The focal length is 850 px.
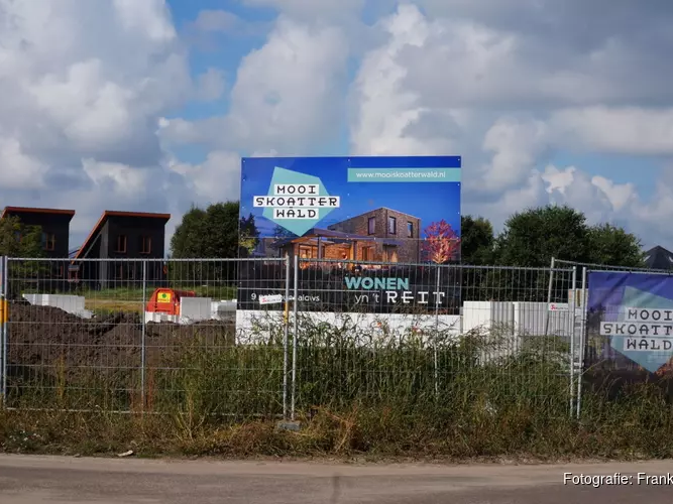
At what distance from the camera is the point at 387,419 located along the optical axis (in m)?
10.4

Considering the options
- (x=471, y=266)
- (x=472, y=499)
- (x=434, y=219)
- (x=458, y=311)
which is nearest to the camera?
(x=472, y=499)

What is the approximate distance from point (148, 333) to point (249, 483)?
4018mm

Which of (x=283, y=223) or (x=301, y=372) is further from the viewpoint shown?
(x=283, y=223)

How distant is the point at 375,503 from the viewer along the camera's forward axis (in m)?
8.22

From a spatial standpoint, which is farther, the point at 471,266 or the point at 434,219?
the point at 434,219

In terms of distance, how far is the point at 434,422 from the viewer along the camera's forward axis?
1058 cm

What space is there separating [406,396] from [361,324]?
1.16 m

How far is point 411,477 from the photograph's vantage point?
9.31 m

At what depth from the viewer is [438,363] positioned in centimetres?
1094

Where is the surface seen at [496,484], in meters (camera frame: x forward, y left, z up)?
(9.05, -1.70, -2.47)

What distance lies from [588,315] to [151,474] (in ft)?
19.2

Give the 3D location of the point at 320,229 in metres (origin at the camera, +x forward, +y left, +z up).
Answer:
(17.02, 0.32, 0.45)

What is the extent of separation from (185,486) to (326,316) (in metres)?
3.18

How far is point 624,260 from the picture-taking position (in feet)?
133

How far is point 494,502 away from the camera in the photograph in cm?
834

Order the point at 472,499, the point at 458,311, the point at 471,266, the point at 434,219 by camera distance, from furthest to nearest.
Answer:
1. the point at 434,219
2. the point at 458,311
3. the point at 471,266
4. the point at 472,499

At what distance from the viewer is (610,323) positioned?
11.3 m

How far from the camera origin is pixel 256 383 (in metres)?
10.8

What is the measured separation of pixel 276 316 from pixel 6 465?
3676mm

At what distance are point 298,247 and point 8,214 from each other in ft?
120

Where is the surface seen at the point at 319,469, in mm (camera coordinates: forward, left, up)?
(9588, 192, -2438)

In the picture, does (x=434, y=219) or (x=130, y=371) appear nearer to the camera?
(x=130, y=371)
